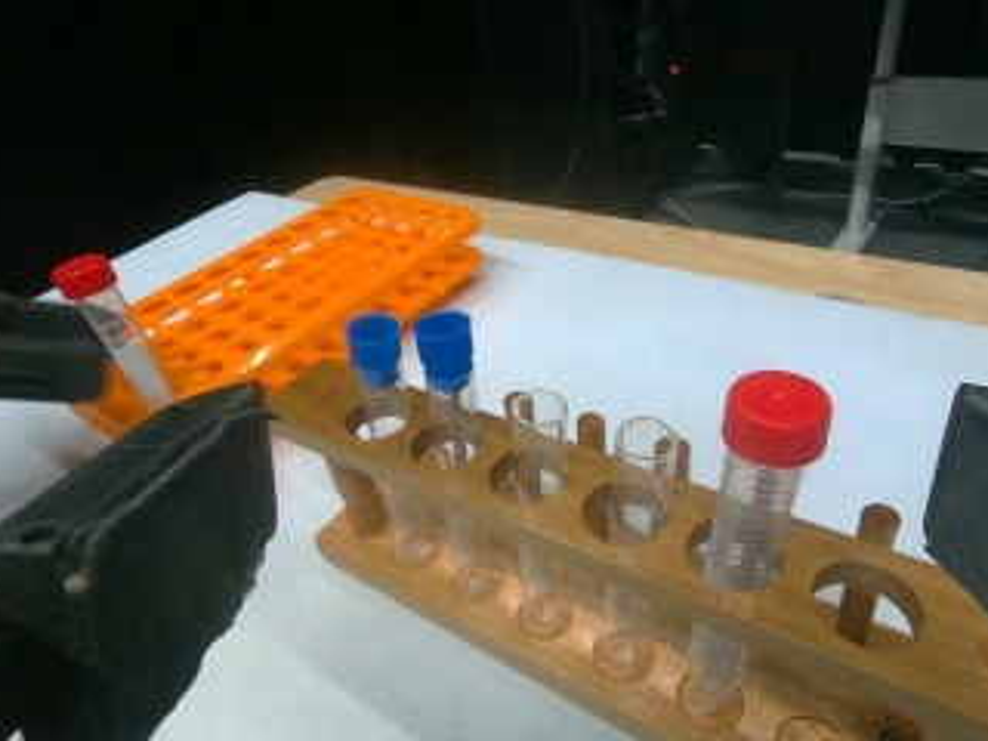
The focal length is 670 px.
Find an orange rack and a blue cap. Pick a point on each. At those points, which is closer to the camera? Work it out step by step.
Orange rack: at (375, 254), depth ~ 40.7 cm
Blue cap: at (375, 331), depth ~ 19.7 cm
Compare the depths: 19.7 < 40.7
Closer to the camera: blue cap
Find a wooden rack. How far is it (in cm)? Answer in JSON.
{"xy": [943, 683], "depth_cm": 13.1}
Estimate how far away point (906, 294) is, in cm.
42.0
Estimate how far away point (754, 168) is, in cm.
174.2
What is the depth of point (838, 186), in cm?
194.5
